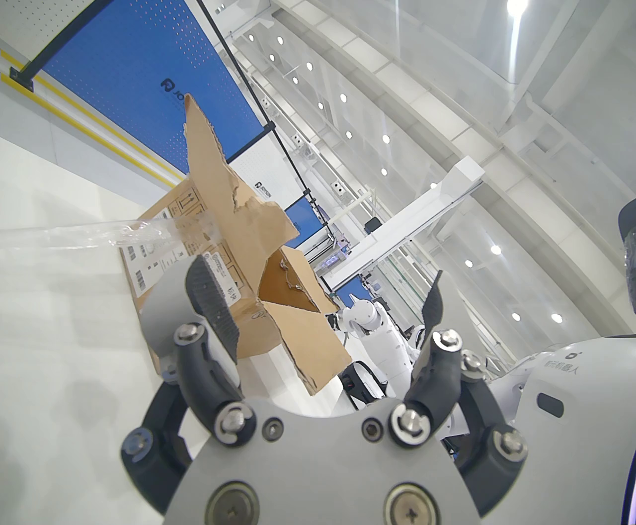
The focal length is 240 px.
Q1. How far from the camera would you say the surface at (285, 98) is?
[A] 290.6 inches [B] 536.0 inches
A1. [A]

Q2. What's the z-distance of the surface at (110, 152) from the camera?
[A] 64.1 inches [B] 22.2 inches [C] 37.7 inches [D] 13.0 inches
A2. [A]

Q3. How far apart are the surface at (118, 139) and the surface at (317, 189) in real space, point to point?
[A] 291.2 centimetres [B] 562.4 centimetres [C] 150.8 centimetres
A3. [B]

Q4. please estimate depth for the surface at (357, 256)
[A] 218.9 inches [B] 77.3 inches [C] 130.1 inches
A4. [A]

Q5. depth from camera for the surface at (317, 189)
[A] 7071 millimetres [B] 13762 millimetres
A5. [A]

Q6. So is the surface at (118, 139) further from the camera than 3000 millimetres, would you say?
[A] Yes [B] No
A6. [B]

